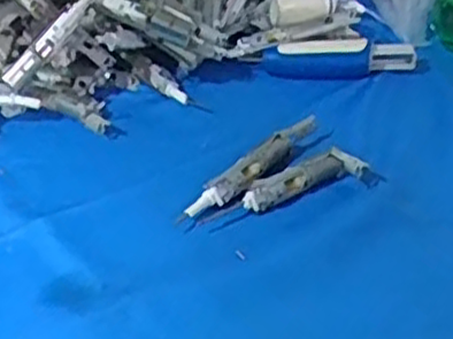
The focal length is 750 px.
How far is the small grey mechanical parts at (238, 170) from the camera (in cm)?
55.8
